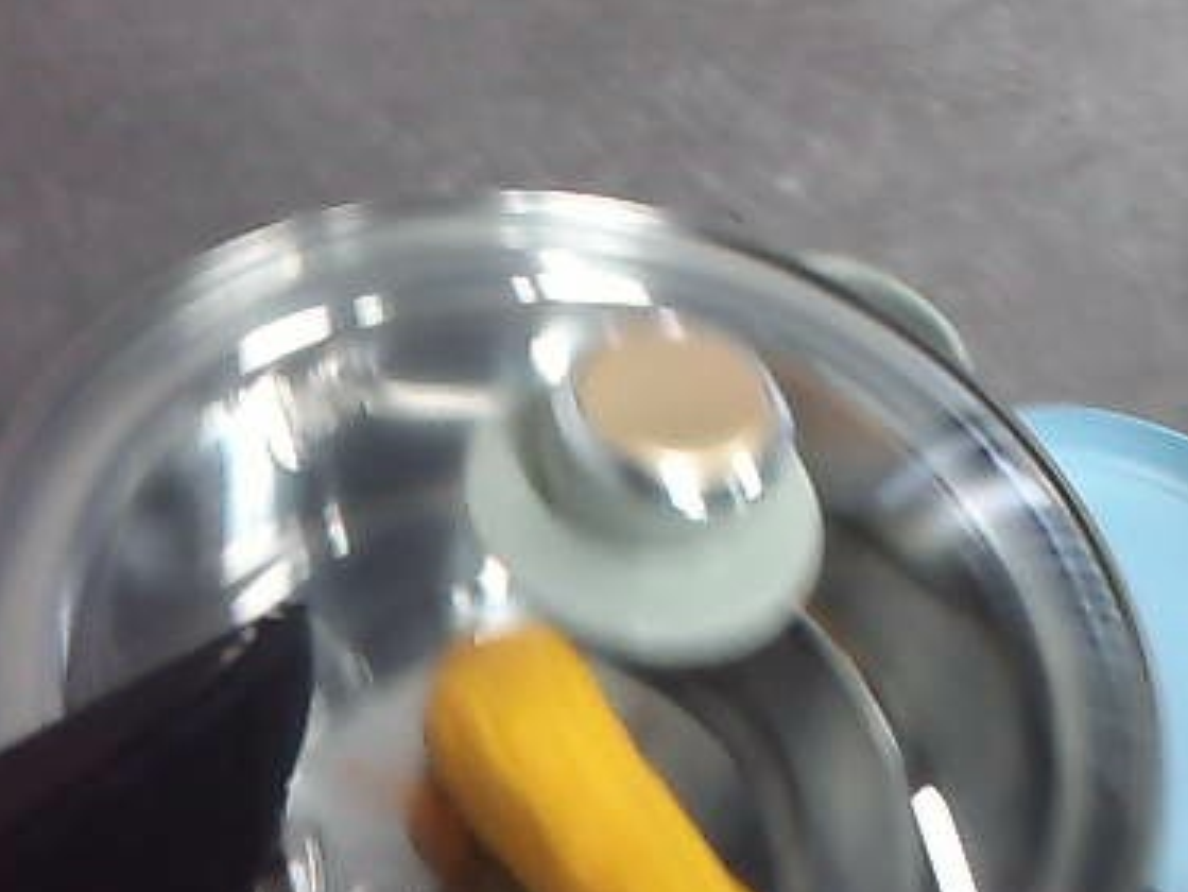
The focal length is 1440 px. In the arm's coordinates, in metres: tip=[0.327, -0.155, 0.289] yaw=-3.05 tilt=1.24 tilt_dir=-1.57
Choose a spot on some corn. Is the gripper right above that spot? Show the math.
Corn: pixel (619, 864)
Spot straight below the gripper: below the image
Error right in the image: about 0.006 m
Error up in the image: about 0.086 m
Image right, in the arm's axes = (cos(yaw), sin(yaw)) = (cos(-3.05), sin(-3.05)) = (-0.996, -0.091)
Image up, in the arm's axes = (-sin(yaw), cos(yaw)) = (0.091, -0.996)
Move = error right * image right + error up * image up = 0.006 * (-0.996, -0.091) + 0.086 * (0.091, -0.996) = (0.002, -0.086) m
New position = tip + move = (0.327, -0.155) + (0.002, -0.086) = (0.329, -0.241) m
Distance to move = sqrt(0.002^2 + (-0.086)^2) = 0.086 m
Lined up (within 0.02 m)? 0.086 >= 0.02, so no
